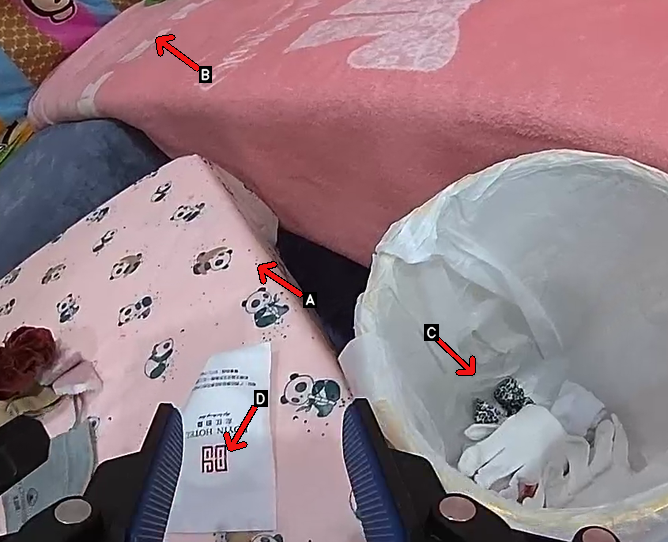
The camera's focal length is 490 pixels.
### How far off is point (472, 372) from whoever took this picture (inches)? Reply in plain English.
That's 16.4 inches.

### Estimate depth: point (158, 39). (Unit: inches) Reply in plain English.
Around 30.8 inches.

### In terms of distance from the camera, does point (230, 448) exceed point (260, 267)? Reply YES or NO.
NO

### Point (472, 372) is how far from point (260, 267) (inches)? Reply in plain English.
Roughly 8.2 inches in a straight line.

